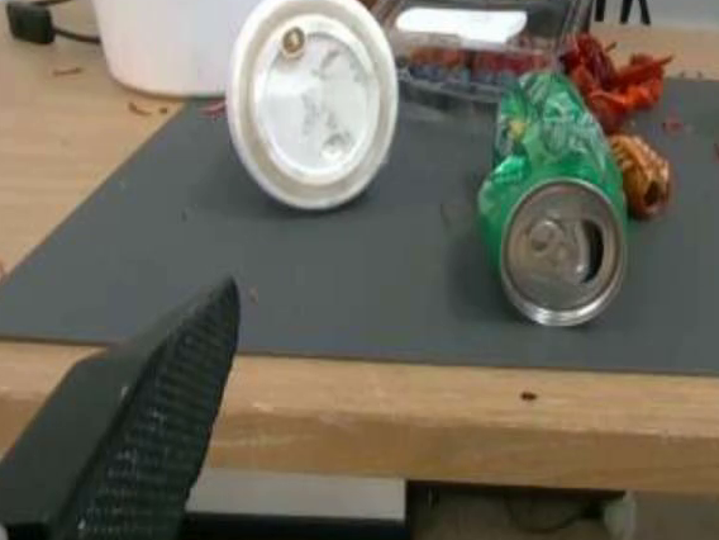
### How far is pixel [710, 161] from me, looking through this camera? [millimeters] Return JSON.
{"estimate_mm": 407}

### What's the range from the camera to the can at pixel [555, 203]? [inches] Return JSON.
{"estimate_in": 10}

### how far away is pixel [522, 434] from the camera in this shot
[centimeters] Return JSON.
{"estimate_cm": 22}

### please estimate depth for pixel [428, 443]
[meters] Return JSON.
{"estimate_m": 0.23}

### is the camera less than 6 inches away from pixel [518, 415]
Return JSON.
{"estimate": false}

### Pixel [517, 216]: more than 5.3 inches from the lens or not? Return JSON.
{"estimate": true}

